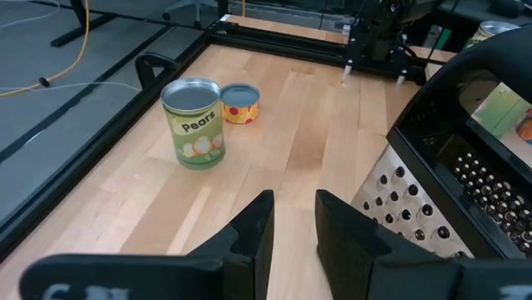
(1) If I slice the image with a vertical cut through the gripper, which piece, right or left, would contain the silver-topped can at x=191, y=94?
Solution: left
(2) If you push the silver-topped can at x=191, y=94 sideways from its left side, as seen from the camera, does it move away from the gripper or toward the gripper?
Solution: toward the gripper
